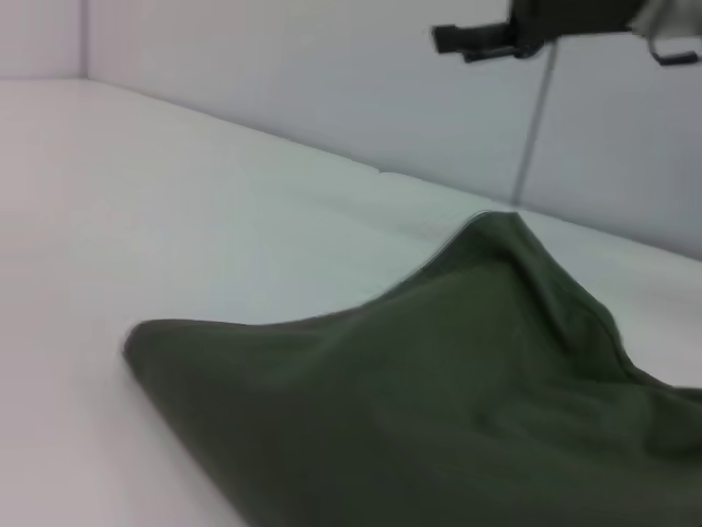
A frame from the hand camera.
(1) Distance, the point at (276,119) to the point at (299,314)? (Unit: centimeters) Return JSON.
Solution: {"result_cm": 60.9}
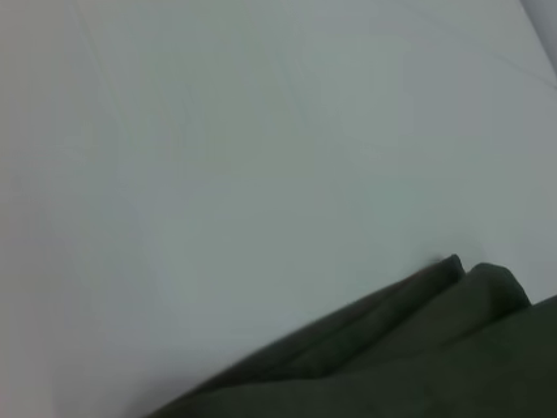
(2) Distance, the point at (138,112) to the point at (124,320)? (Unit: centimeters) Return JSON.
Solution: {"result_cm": 8.0}
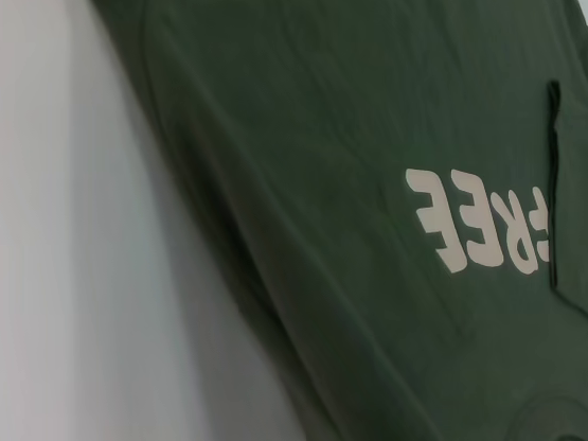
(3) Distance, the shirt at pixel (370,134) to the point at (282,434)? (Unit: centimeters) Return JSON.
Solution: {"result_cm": 14.8}
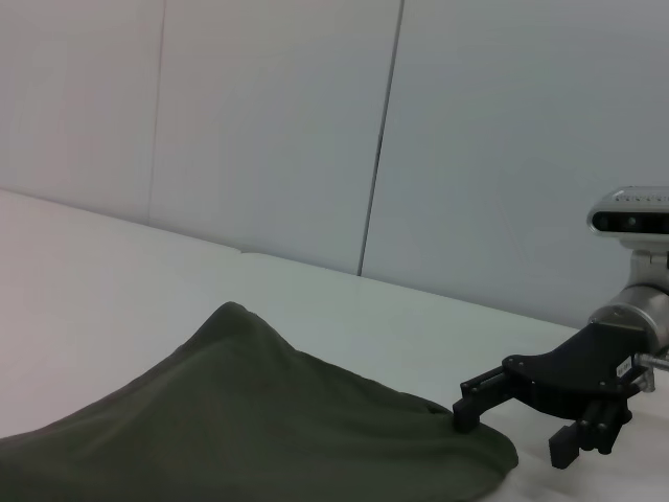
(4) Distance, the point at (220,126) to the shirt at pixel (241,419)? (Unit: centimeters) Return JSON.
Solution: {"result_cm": 62.6}
